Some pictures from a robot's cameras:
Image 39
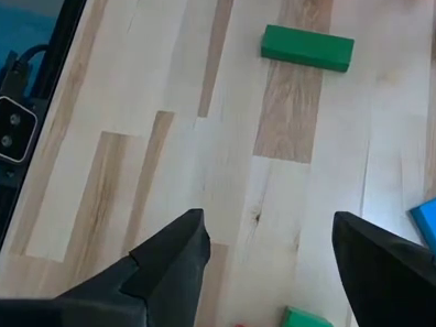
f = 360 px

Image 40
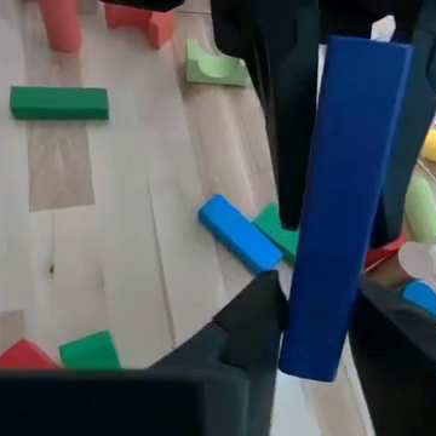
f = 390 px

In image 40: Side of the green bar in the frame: left.
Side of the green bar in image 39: right.
